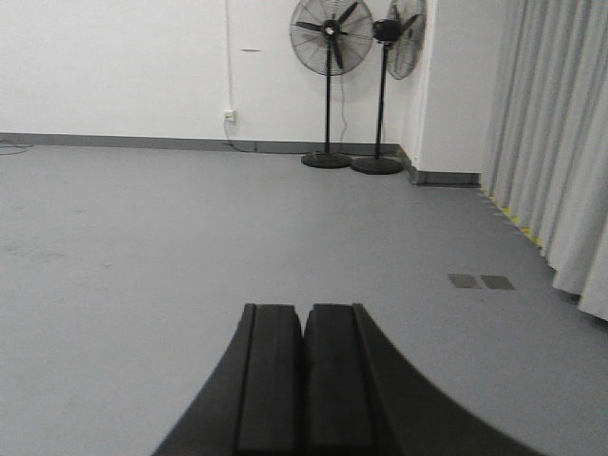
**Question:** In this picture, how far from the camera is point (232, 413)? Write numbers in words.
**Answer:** Nine centimetres.

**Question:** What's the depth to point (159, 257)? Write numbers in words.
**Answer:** Two hundred fifteen centimetres.

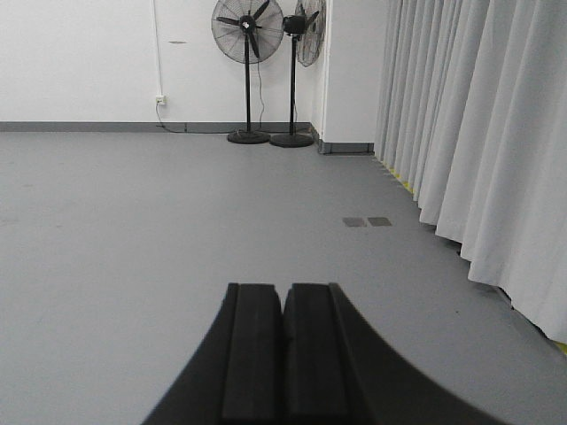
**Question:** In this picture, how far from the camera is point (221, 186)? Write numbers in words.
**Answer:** Two hundred eighty-two centimetres.

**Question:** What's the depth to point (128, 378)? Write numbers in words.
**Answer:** One hundred thirty-two centimetres.

